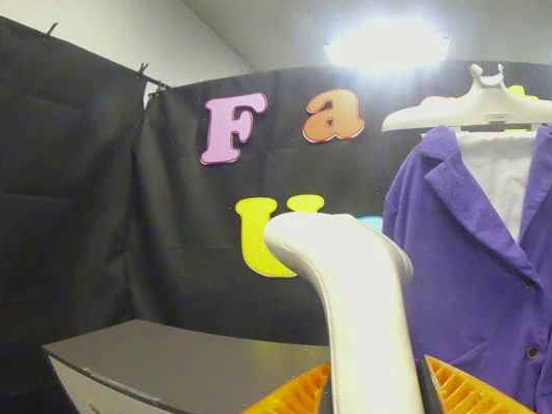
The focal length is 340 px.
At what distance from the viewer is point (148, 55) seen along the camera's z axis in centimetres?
156.2

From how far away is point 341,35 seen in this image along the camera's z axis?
7.946 feet

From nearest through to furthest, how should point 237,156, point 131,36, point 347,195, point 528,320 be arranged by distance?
point 528,320 < point 347,195 < point 237,156 < point 131,36

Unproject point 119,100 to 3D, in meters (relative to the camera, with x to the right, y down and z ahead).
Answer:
(-0.665, -0.470, 1.199)

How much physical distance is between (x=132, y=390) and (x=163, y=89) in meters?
1.375

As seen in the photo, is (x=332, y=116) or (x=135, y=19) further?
(x=135, y=19)

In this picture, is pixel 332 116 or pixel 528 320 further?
pixel 332 116

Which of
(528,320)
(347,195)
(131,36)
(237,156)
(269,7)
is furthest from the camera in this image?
(269,7)

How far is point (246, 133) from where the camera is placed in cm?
120.9

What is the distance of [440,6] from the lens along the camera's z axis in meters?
1.853

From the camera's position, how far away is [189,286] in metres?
1.116

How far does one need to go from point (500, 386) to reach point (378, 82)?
3.789 feet

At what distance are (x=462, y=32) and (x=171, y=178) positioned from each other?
2.537 m

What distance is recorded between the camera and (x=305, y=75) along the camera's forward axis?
3.984 ft

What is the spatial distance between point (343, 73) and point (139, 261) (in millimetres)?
1087

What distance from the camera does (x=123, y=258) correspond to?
115.2 centimetres

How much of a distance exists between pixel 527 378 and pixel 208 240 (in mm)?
1011

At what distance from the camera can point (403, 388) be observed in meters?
0.093

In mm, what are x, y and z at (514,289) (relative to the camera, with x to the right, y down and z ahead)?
(308, 129, 354)

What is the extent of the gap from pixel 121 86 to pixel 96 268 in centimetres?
79.2

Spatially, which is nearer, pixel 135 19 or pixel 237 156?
pixel 237 156

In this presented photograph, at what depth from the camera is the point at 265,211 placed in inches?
44.18

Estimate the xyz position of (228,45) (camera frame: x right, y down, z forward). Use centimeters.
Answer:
(-49.4, -149.7, 251.6)
